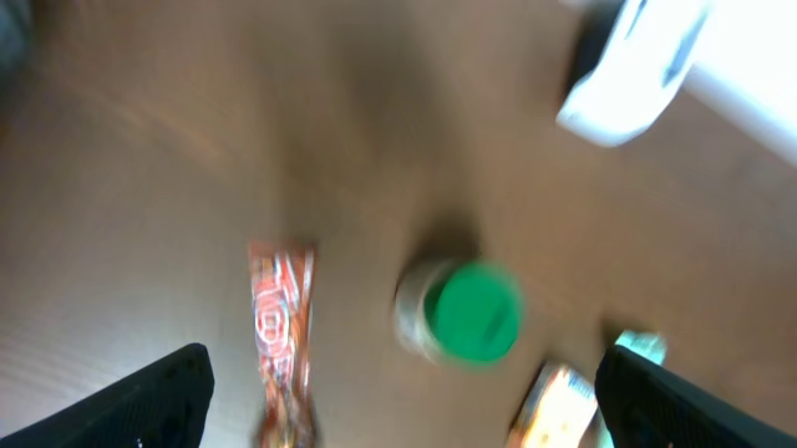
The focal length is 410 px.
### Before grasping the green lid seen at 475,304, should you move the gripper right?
yes

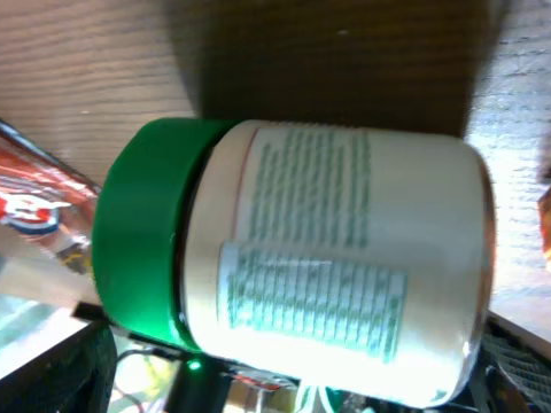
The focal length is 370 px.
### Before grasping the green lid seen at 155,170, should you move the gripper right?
no

